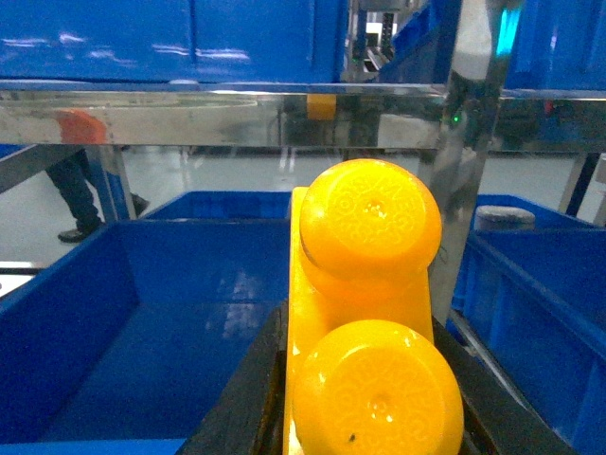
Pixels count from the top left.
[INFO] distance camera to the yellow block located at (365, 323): 6 cm.
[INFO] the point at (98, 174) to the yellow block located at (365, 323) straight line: 114 cm.
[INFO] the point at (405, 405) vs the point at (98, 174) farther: The point at (98, 174).
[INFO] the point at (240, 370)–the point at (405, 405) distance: 3 cm.
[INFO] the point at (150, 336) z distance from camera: 64 cm.
